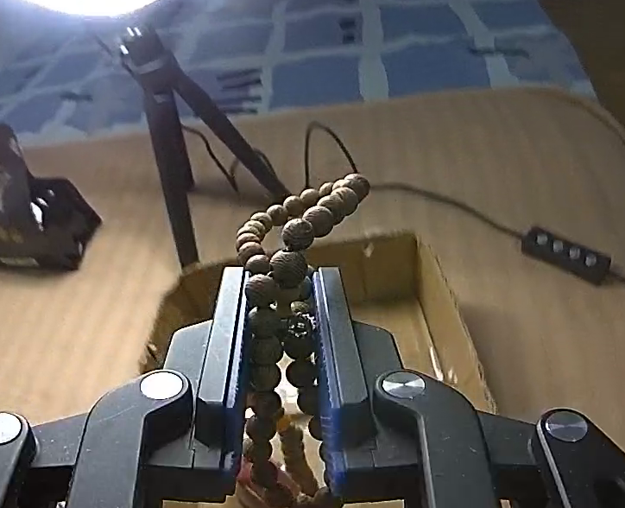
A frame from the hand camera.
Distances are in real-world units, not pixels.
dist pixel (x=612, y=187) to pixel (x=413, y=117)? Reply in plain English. Pixel (x=612, y=187) and pixel (x=413, y=117) are 21.3 cm apart.
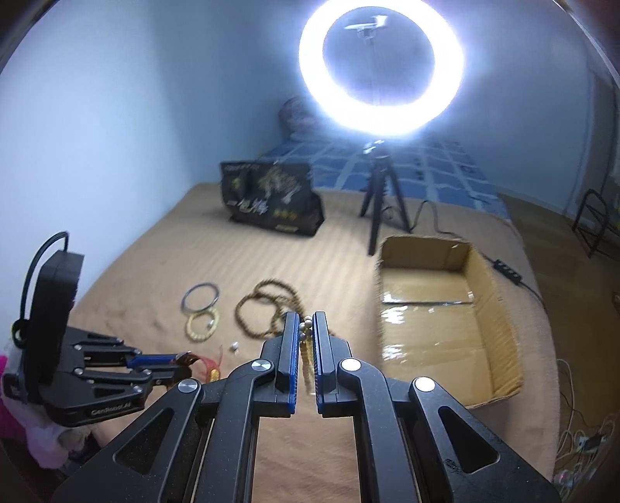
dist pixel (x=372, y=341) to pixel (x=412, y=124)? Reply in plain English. Pixel (x=372, y=341) and pixel (x=412, y=124) are 32.4 cm apart.
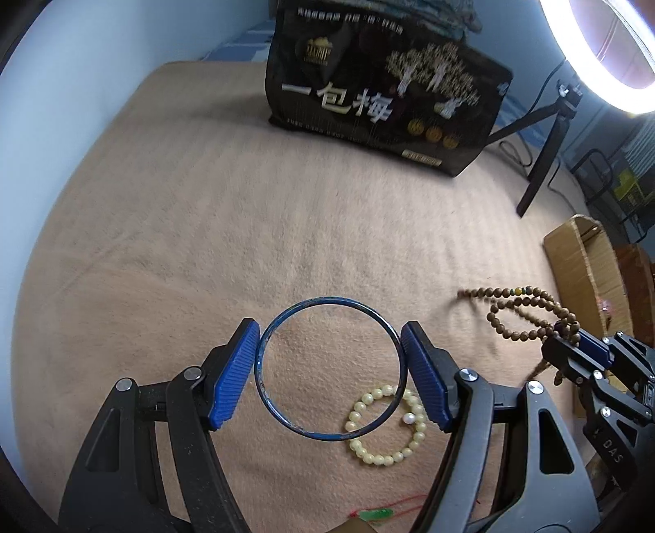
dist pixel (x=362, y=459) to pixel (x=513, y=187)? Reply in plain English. Pixel (x=362, y=459) and pixel (x=513, y=187) are 38.3 cm apart.
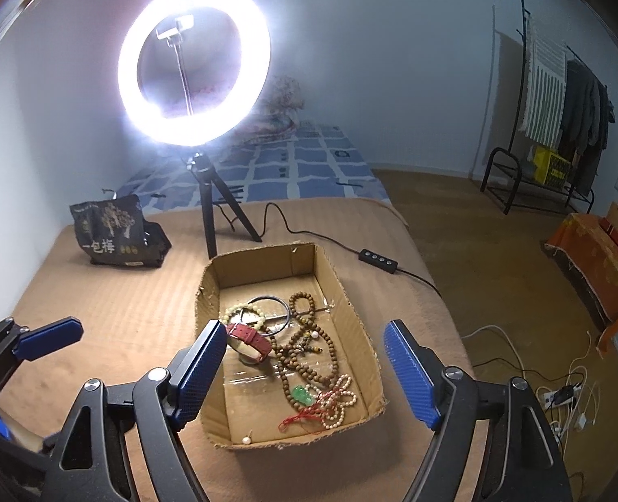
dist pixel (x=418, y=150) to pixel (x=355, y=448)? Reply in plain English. Pixel (x=418, y=150) and pixel (x=355, y=448) are 183.0 cm apart.
